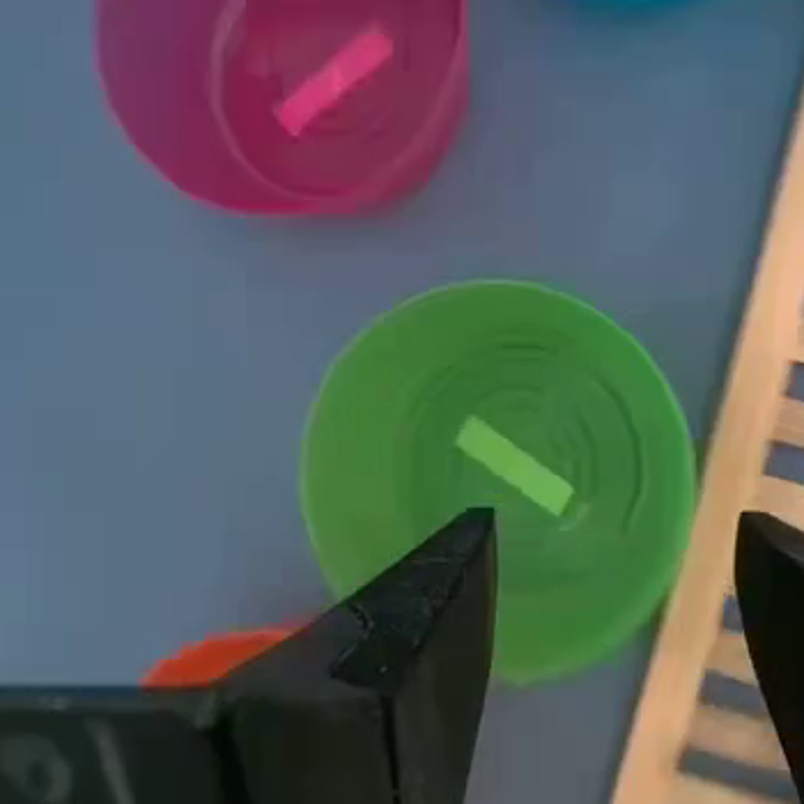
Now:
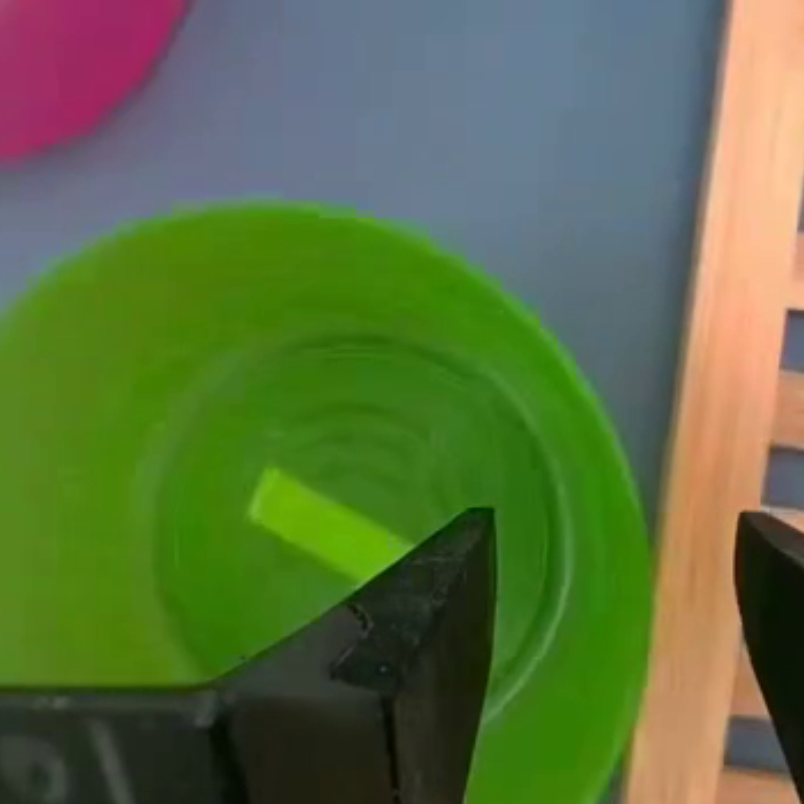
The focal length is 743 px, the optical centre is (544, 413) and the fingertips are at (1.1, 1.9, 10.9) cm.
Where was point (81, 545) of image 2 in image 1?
[367, 451]
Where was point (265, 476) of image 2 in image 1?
[467, 421]
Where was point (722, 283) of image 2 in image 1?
[756, 340]
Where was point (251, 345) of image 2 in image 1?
[473, 348]
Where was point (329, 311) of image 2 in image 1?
[526, 333]
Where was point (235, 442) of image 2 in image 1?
[454, 401]
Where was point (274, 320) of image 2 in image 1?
[489, 337]
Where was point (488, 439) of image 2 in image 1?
[607, 415]
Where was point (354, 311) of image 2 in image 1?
[537, 334]
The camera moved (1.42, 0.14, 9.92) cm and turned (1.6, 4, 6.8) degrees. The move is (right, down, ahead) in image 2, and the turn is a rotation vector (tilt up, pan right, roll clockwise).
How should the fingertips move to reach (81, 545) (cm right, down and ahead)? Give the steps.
Same point in image 1: (367, 451)
Lens distortion: small
Without the rotation = (367, 451) rotated by (-1.6, -4, -6.8) degrees = (318, 497)
Shift in x = 318 - 81 = 237 px
Pixels from centre = 318 - 544 = -226 px
Depth = (focal length * move right - pixels from centre * move ahead) / shift = (743 * 1.42 - (-226) * 9.92) / 237 = (1055.06 - (-2241.92)) / 237 = 3296.98 / 237 = 13.9 cm
Right of the camera = (x - centre x) * depth / focal length = (81 - 544) * 13.9 / 743 = -8.7 cm
Down from the camera = (y - centre y) * depth / focal length = (545 - 413) * 13.9 / 743 = 2.5 cm
Offset = (right, down, depth) - fingertips = (-8.7, 2.5, 13.9) - (1.1, 1.9, 10.9) = (-9.8, 0.6, 3.0) cm
Between the fingers? no
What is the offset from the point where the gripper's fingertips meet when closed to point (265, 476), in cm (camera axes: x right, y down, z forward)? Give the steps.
Same point in image 1: (467, 421)
Lens distortion: small
Without the rotation = (467, 421) rotated by (-1.6, -4, -6.8) degrees = (417, 454)
Shift in x = 417 - 265 = 152 px
Pixels from centre = 417 - 544 = -127 px
Depth = (focal length * move right - pixels from centre * move ahead) / shift = (743 * 1.42 - (-127) * 9.92) / 152 = (1055.06 - (-1259.84)) / 152 = 2314.9 / 152 = 15.2 cm
Right of the camera = (x - centre x) * depth / focal length = (265 - 544) * 15.2 / 743 = -5.7 cm
Down from the camera = (y - centre y) * depth / focal length = (476 - 413) * 15.2 / 743 = 1.3 cm
Offset = (right, down, depth) - fingertips = (-5.7, 1.3, 15.2) - (1.1, 1.9, 10.9) = (-6.8, -0.6, 4.3) cm
Between the fingers? no
